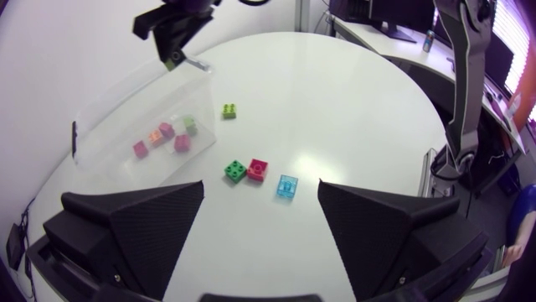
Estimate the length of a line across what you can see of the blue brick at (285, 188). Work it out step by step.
Actual size ≈ 3.8 cm
Endpoints: (284, 197), (289, 176)
Size in the image = √((289 − 284)² + (197 − 176)²) = 22 px
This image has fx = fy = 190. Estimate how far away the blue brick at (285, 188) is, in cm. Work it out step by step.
Depth = focal length × actual size ÷ size in the image = 190 × 3.8 ÷ 22 = 32.8 cm
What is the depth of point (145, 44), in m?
0.531
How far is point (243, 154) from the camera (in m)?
0.394
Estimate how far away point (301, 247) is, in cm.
26.8
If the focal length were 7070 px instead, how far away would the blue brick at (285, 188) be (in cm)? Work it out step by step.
Depth = focal length × actual size ÷ size in the image = 7070 × 3.8 ÷ 22 = 1221.2 cm
